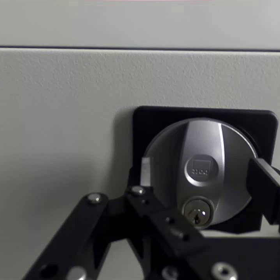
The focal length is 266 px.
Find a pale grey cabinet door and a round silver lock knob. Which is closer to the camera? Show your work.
Pale grey cabinet door: at (20, 116), depth ≈ 19.8 cm
Round silver lock knob: at (202, 132), depth ≈ 17.1 cm
Comparison: 17.1 < 19.8
Closer: round silver lock knob
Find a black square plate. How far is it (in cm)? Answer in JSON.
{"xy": [263, 124], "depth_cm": 17.1}
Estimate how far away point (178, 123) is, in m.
0.176
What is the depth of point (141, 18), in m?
0.196
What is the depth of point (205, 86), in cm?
18.0
